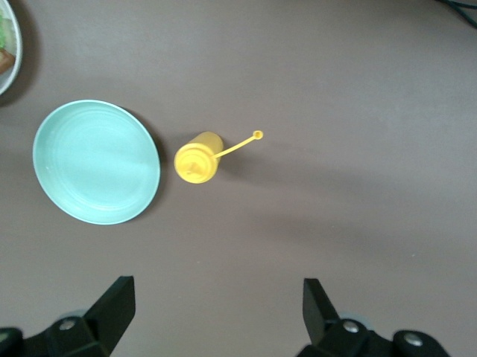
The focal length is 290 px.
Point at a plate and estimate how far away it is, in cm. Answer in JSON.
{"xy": [97, 165], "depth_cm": 46.7}
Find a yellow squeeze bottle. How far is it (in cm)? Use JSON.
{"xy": [197, 159], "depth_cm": 31.8}
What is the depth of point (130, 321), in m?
0.145
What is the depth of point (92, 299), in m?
0.541
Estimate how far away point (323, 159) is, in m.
0.463
